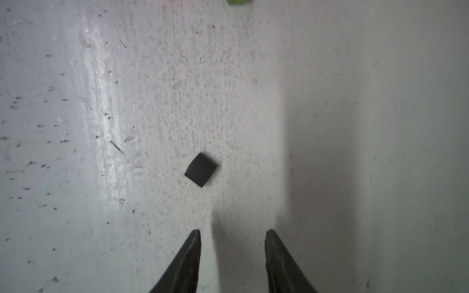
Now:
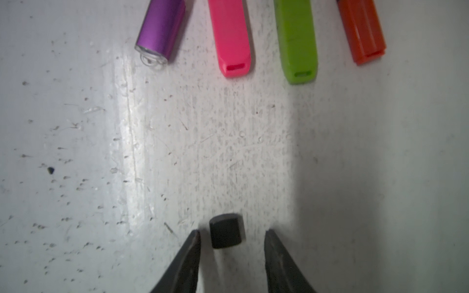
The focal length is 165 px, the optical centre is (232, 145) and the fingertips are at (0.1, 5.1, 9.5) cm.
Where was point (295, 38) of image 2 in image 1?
out of view
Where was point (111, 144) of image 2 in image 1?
[43, 60]
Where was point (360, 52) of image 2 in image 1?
out of view
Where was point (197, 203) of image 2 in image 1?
[142, 121]
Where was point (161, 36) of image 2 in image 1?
out of view
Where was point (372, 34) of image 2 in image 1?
out of view
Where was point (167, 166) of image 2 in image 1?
[108, 84]
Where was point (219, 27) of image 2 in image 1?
out of view
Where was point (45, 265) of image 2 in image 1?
out of view
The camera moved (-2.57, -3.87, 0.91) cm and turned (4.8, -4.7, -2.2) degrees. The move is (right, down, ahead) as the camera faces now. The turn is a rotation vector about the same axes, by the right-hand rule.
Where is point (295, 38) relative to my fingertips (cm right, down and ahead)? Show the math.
Same point in image 1: out of view, so can't triangulate
Estimated depth ≈ 9.1 cm
Right of the camera ≈ 3.5 cm
Down from the camera ≈ -5.5 cm
From the fingertips = (right, down, depth) − fingertips = (3.5, -5.5, 9.1) − (0.1, 5.1, 9.5) = (3.4, -10.6, -0.4) cm
Between the fingers? no
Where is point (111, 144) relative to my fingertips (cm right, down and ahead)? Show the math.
Same point in image 1: (43, 60)
Lens distortion: small
With the camera's turn undone = (43, 60) rotated by (-4.8, 4.7, 2.2) degrees = (80, 77)
Shift in y = 77 − 144 = -67 px
Pixels from centre = 77 − 145 = -68 px
Depth = (focal length × move down − pixels from centre × move ahead) ÷ shift = (165 × (-3.87) − (-68) × 0.91) ÷ (-67) = (-638.55 − (-61.88)) ÷ (-67) = -576.67 ÷ (-67) = 8.6 cm
Right of the camera = (x − centre x) × depth ÷ focal length = (111 − 232) × 8.6 ÷ 165 = -6.3 cm
Down from the camera = (y − centre y) × depth ÷ focal length = (144 − 145) × 8.6 ÷ 165 = -0.1 cm
From the fingertips = (right, down, depth) − fingertips = (-6.3, -0.1, 8.6) − (0.1, 5.1, 9.5) = (-6.4, -5.2, -0.9) cm
Between the fingers? no
